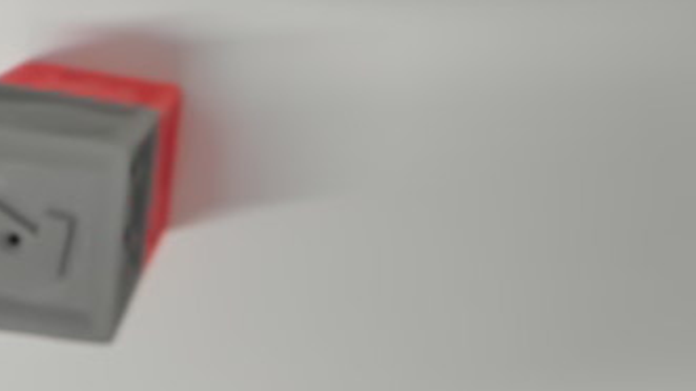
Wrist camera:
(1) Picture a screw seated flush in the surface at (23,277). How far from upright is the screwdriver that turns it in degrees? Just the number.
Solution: 0
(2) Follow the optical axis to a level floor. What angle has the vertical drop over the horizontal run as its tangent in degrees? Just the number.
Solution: 76
